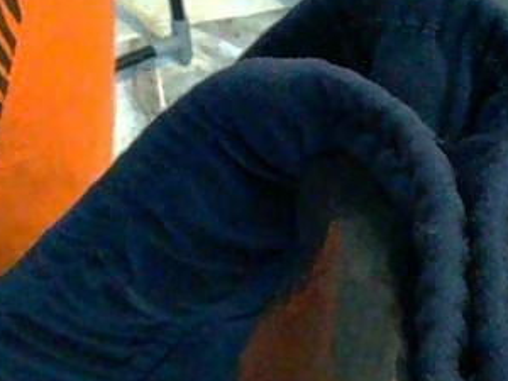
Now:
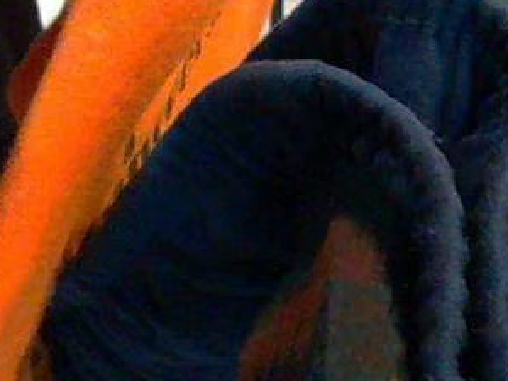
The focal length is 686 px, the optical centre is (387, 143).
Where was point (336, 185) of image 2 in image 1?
on the gripper
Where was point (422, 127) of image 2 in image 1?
on the gripper
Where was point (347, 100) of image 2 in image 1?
on the gripper
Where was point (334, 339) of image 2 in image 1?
on the gripper
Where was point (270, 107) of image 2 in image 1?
on the gripper
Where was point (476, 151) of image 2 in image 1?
on the gripper
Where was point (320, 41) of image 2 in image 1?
on the gripper
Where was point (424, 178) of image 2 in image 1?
on the gripper
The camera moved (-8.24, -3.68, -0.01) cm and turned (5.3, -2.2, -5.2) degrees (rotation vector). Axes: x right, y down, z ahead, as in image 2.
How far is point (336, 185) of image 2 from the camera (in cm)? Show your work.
Match in image 1: it moves with the camera, so can't triangulate
Depth ~ 8.3 cm
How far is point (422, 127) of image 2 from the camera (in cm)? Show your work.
Match in image 1: it moves with the camera, so can't triangulate
Depth ~ 7.4 cm
